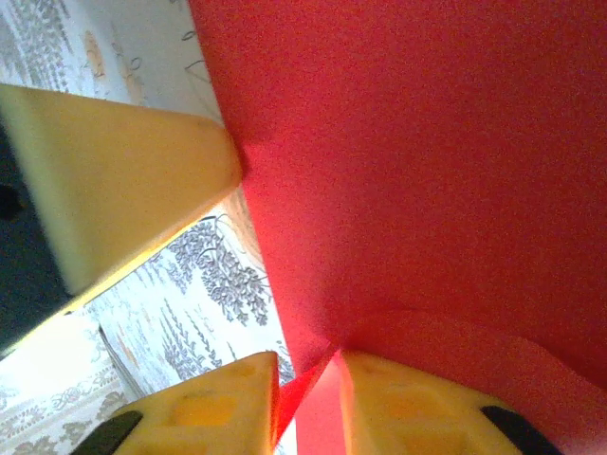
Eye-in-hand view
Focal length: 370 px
<question>Out of the surface at <291, 345> and the surface at <120, 107>, which is closer in?</question>
<answer>The surface at <120, 107> is closer.</answer>
<question>Estimate depth: the surface at <51, 435>. A rough figure will do.</question>
<answer>The depth is 62 centimetres.</answer>
<question>Can you tell how far the surface at <158, 15> is from the camera? A rough figure will do.</question>
<answer>Depth: 10 centimetres.</answer>
<question>Which is the far one, the surface at <265, 301> or the surface at <189, 142>?</question>
<answer>The more distant is the surface at <265, 301>.</answer>
<question>Tell me the distance from the camera to the surface at <413, 188>. A rough figure will do.</question>
<answer>6 centimetres, roughly.</answer>
<question>If you measured straight from the surface at <413, 188> to the surface at <51, 435> with a ruler, what would you get? A rough figure will do.</question>
<answer>It's about 80 centimetres.</answer>
<question>The surface at <265, 301> to the surface at <120, 107>, how far? A rough figure will do.</question>
<answer>7 centimetres or so.</answer>
